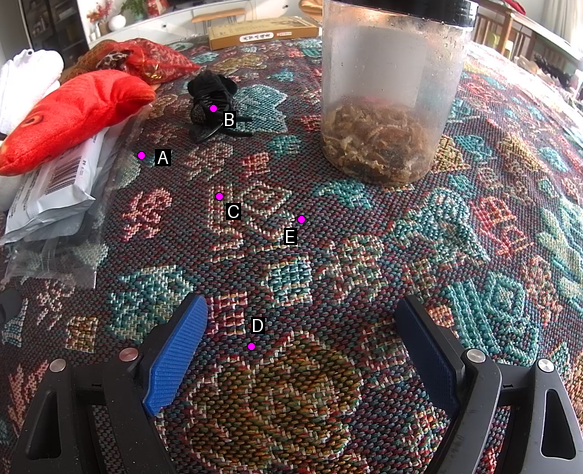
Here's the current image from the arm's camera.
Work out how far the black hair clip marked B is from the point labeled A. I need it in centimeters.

6.9 cm

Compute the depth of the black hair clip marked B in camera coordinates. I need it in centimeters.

18.8 cm

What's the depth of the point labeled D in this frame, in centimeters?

10.8 cm

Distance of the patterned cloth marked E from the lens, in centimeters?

14.6 cm

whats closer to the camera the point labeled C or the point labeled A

the point labeled C

